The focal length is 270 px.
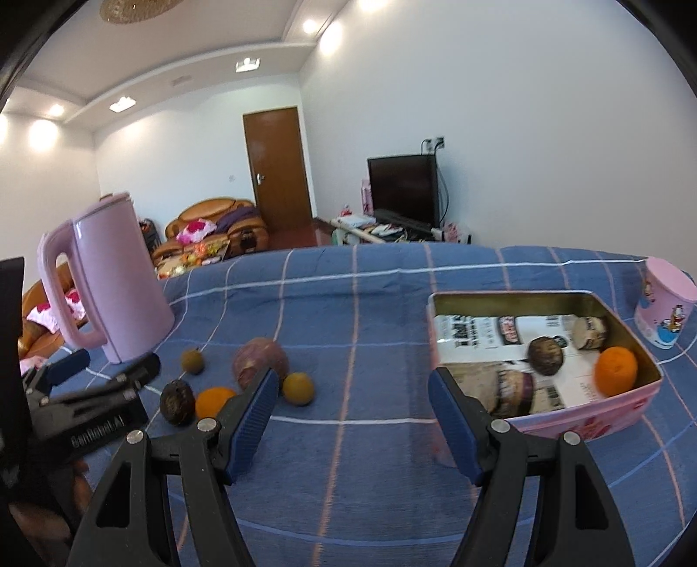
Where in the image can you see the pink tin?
[584,419]

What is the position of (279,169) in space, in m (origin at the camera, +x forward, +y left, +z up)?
(3.775, 1.137, 2.073)

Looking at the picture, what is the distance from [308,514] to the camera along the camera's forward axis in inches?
4.77

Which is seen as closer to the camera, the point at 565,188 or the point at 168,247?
the point at 565,188

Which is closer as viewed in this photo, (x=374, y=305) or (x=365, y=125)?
(x=374, y=305)

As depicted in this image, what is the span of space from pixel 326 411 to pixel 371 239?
5.387ft

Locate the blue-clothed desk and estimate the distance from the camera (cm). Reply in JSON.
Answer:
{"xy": [370, 314], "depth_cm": 29.4}

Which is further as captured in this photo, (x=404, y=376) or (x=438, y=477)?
(x=404, y=376)

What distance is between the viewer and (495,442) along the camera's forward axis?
64 millimetres

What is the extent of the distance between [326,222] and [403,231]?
242.9 centimetres

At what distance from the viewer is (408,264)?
1.006 feet

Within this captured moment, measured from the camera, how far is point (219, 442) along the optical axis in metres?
0.066

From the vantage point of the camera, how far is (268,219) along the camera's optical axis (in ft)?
13.162

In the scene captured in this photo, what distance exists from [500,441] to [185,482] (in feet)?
0.289

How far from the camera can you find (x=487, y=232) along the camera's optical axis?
127.7 cm

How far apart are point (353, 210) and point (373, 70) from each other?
1538 mm

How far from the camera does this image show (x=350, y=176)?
2666 millimetres

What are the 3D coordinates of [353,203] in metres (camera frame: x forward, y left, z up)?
(2.804, -0.019, 1.068)

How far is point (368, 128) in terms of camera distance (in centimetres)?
203.1
